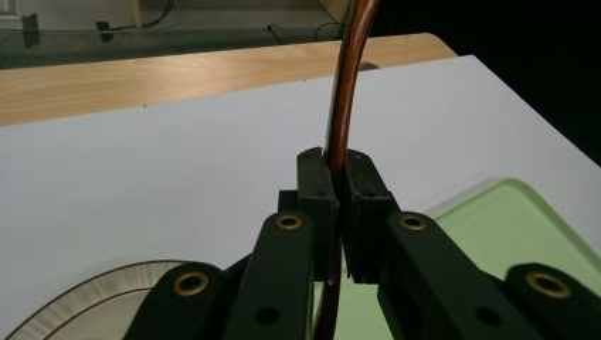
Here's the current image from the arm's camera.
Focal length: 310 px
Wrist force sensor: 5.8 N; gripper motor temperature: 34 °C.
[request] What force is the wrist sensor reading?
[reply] 5.8 N
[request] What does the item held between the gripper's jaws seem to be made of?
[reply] It looks like it is made of polished brown wood.
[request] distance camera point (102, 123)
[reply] About 29.4 cm.
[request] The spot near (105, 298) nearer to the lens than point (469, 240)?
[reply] Yes
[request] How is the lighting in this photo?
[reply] The lighting is rather dim, and the upper right corner is almost completely black.
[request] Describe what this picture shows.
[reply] A black gripper holds a slender, curved brown object above a white-covered table, with part of a rimmed plate-like dish at the lower left and a pale green tray at the right.
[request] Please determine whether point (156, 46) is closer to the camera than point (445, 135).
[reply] No
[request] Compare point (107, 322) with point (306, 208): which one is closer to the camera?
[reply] Point (306, 208) sits closer.
